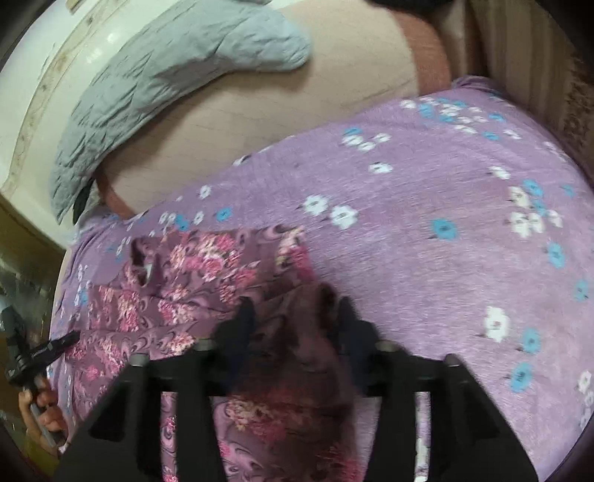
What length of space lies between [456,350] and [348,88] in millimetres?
347

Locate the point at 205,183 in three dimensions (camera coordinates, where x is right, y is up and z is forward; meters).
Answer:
(-0.142, 0.097, 0.335)

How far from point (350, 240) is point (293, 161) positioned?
0.471ft

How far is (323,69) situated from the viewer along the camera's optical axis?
25.6 centimetres

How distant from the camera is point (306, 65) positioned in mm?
250

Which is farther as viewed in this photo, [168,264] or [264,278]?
[168,264]

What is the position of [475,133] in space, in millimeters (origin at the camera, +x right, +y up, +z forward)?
(223, 137, 191)

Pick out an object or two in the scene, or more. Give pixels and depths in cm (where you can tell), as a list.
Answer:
- striped cushion (538, 56)
- garment (208, 282): 20.1 cm

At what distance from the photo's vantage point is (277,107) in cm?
29.5

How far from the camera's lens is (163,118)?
0.934 feet

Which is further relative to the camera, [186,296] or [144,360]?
[186,296]

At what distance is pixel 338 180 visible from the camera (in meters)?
0.229

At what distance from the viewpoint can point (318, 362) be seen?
0.120 metres

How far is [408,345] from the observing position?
130 mm

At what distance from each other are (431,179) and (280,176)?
0.172 meters

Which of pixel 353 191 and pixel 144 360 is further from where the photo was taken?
pixel 353 191

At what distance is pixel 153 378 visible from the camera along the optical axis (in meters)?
0.062

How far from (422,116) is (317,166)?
0.550ft
